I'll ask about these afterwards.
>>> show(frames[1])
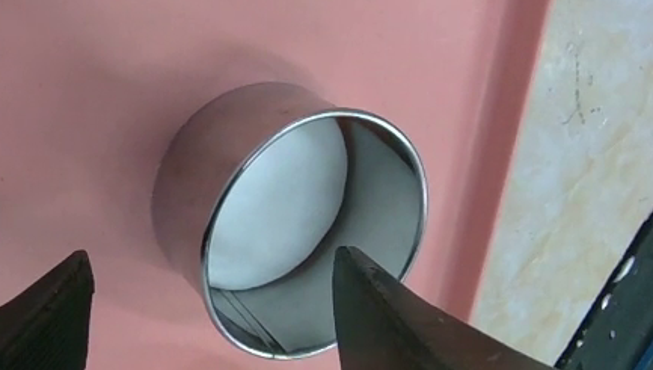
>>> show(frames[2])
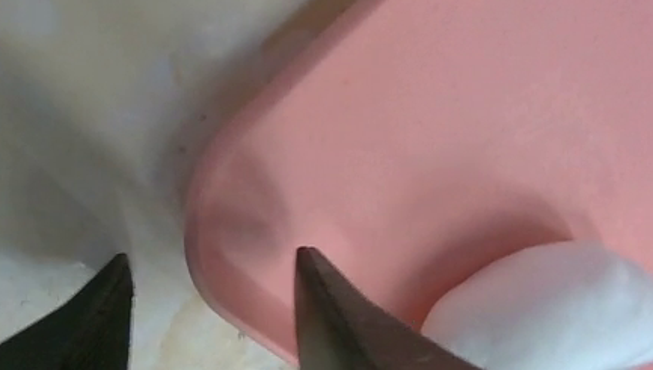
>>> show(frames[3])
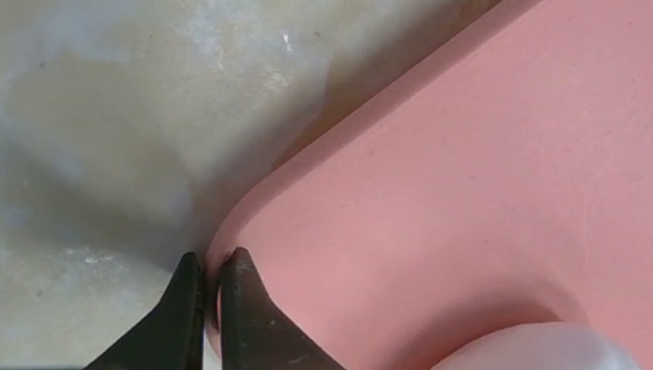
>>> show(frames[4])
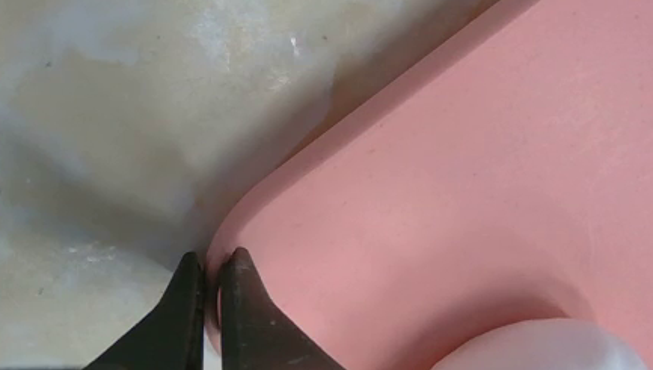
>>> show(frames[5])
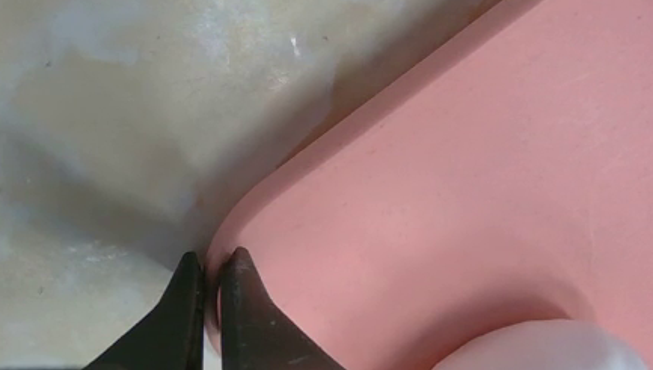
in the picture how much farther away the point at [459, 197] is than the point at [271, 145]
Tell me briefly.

by 2.3 cm

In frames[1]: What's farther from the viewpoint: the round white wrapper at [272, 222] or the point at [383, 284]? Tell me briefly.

The round white wrapper at [272, 222] is further.

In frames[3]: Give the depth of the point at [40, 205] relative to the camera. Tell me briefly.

Somewhere near 12.7 cm.

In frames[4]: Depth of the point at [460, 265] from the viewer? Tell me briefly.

Depth: 17.6 cm.

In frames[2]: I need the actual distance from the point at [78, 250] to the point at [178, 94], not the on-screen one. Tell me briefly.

Around 4.2 cm, point to point.

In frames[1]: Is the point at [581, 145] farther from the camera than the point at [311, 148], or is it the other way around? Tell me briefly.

The point at [581, 145] is further away.

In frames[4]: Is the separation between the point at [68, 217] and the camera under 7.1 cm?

no

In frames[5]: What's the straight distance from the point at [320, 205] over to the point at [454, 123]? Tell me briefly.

Around 3.4 cm, point to point.

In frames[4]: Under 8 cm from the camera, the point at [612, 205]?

no

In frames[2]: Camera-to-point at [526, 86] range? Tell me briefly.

The camera is 16.4 cm from the point at [526, 86].

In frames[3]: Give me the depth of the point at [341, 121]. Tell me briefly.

The depth is 14.4 cm.

